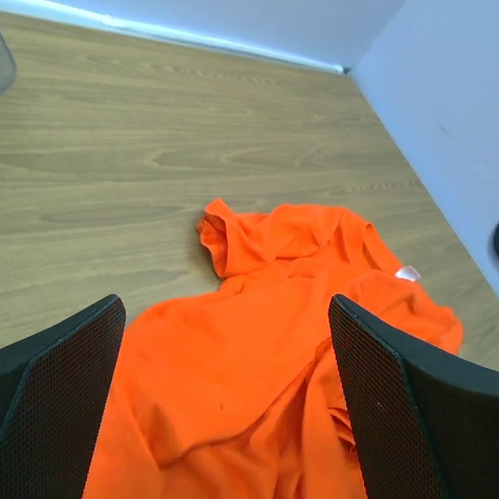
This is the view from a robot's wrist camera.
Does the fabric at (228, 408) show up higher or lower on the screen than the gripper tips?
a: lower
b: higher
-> a
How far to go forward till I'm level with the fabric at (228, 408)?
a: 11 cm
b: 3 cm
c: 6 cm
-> b
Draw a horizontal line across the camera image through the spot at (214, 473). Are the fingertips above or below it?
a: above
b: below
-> a
